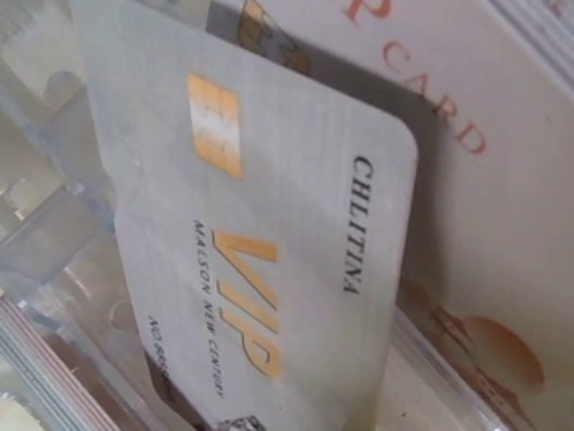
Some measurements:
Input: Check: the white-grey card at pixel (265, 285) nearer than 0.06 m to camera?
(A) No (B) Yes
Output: A
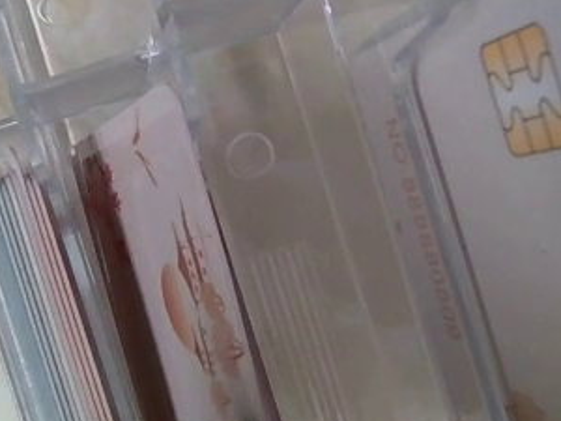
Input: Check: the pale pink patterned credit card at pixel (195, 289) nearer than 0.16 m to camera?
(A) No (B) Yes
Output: B
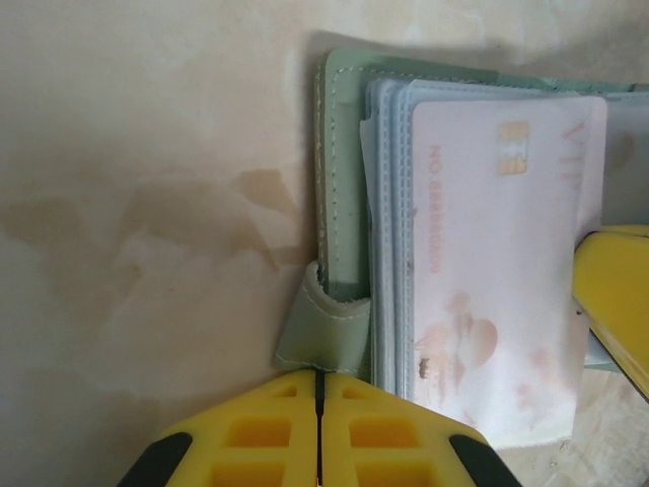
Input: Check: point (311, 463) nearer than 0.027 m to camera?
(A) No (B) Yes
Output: A
